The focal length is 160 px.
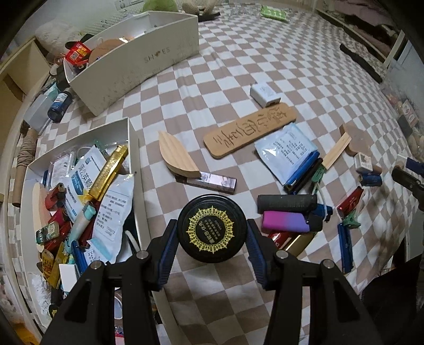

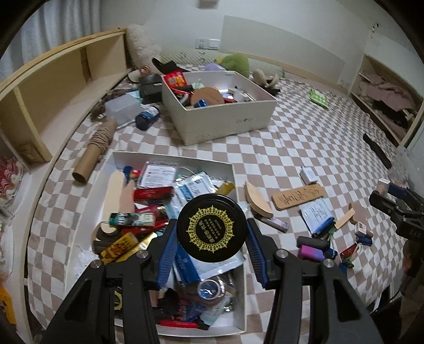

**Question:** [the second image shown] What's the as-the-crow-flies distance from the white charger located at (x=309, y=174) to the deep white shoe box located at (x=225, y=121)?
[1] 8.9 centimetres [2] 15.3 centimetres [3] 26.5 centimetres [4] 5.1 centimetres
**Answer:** [3] 26.5 centimetres

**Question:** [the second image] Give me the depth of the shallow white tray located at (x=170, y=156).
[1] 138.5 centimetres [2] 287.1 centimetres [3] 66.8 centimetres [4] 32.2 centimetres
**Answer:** [4] 32.2 centimetres

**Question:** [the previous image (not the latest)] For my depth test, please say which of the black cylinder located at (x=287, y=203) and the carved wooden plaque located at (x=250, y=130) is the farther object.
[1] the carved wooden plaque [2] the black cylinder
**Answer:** [1] the carved wooden plaque

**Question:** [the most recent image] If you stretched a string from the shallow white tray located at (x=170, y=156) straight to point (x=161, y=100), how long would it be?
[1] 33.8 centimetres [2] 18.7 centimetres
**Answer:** [1] 33.8 centimetres

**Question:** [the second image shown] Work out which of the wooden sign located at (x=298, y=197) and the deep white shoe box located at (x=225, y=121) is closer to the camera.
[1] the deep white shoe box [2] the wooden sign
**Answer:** [2] the wooden sign

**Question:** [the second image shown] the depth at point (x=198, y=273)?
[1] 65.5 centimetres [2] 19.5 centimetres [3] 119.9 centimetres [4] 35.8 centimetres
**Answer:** [2] 19.5 centimetres

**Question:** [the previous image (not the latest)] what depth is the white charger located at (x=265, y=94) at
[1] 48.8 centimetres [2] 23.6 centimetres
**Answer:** [2] 23.6 centimetres

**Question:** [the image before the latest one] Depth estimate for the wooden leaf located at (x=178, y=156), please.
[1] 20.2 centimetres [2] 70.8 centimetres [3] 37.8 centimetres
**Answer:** [1] 20.2 centimetres

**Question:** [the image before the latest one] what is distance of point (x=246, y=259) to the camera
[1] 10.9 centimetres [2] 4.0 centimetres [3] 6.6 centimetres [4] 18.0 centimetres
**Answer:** [4] 18.0 centimetres

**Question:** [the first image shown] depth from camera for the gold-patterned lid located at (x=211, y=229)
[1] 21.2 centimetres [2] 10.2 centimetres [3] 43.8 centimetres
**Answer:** [2] 10.2 centimetres

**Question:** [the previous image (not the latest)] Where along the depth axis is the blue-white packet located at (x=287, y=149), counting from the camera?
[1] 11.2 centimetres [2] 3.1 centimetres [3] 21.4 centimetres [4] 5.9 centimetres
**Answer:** [3] 21.4 centimetres

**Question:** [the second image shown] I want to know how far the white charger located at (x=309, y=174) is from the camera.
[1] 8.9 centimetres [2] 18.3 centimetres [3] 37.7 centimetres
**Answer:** [3] 37.7 centimetres

